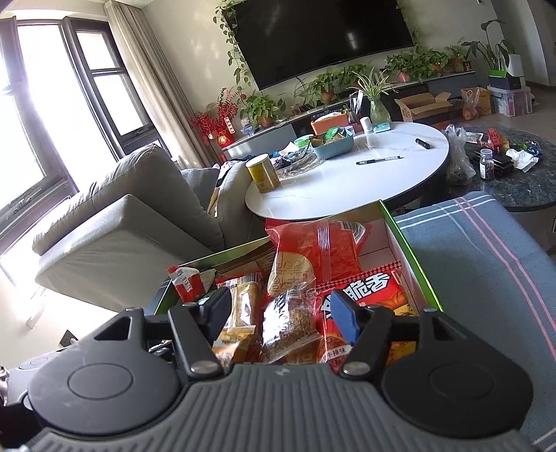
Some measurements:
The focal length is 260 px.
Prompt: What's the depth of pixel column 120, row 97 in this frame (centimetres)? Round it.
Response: About 169 centimeters.

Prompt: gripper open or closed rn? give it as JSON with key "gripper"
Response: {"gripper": "open"}

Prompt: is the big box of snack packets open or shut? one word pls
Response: Open

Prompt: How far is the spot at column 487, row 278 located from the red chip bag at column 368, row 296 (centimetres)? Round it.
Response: About 14 centimeters.

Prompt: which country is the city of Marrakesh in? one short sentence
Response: Marrakesh is in Morocco.

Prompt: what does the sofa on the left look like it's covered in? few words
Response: grey fabric upholstery

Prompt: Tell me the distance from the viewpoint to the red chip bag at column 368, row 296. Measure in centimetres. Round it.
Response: About 19 centimeters.

